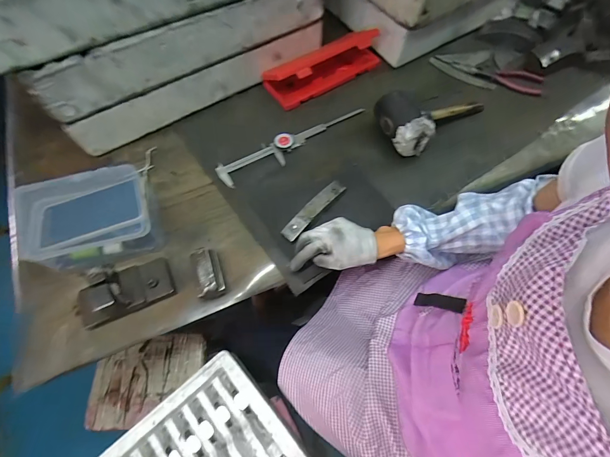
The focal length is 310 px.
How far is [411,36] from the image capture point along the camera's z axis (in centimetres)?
65.1

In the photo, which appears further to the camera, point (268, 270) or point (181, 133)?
point (181, 133)

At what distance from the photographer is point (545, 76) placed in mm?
704

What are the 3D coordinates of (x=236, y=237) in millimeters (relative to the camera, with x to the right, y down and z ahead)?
(-117, 16, 527)

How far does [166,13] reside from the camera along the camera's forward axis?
1.564 feet

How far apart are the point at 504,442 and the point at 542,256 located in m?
0.146

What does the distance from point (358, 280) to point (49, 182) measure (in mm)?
568

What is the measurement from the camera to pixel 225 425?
56.7cm

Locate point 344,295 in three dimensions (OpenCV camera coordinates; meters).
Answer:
(0.087, 0.147, 0.677)

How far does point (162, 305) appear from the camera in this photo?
0.478 m

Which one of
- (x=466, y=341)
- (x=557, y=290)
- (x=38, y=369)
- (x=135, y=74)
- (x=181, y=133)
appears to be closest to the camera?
(x=557, y=290)

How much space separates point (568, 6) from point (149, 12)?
93.4 cm

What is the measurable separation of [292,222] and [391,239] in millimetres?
161

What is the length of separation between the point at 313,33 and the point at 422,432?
76.3 centimetres

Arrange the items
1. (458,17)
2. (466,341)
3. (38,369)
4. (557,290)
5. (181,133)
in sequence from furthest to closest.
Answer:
(458,17) > (181,133) > (38,369) > (466,341) > (557,290)

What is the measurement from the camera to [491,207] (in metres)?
0.437

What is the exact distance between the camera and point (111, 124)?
564mm

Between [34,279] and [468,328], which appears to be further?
[34,279]

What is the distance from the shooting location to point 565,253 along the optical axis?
8.87 inches

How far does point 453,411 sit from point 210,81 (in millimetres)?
677

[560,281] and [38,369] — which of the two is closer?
[560,281]

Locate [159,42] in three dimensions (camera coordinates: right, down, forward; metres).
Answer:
(-0.236, -0.302, 0.498)

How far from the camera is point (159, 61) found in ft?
1.695
